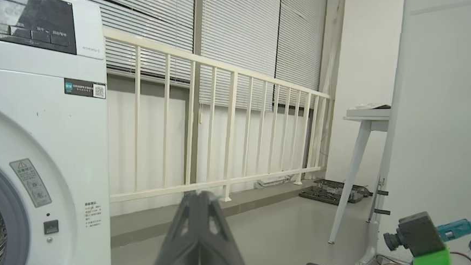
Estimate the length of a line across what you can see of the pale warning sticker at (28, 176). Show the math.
Real span ≈ 7.9 cm
Edge pixels: (18, 160), (45, 204)
Span in the image = √((45 - 18)² + (204 - 160)²) = 52 px
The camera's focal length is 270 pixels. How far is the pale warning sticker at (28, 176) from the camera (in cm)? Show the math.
Depth = focal length × real span / span in the image = 270 × 7.9 / 52 = 41.0 cm
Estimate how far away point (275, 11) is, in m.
2.056
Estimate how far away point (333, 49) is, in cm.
261.9
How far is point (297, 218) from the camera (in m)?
1.778
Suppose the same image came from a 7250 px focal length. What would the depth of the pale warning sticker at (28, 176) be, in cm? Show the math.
Depth = focal length × real span / span in the image = 7250 × 7.9 / 52 = 1101.4 cm
